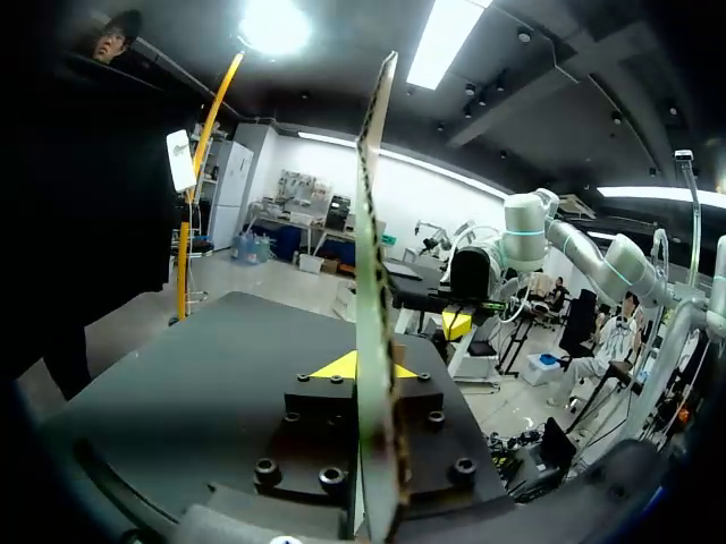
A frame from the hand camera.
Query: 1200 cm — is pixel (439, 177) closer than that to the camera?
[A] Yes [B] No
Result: [A]
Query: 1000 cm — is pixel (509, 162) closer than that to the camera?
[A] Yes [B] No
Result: [A]
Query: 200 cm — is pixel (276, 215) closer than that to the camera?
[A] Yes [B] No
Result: [B]
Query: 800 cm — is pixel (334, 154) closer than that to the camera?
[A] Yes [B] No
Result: [A]
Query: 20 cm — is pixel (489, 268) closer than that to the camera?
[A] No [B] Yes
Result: [A]
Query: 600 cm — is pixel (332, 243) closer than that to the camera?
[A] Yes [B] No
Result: [A]
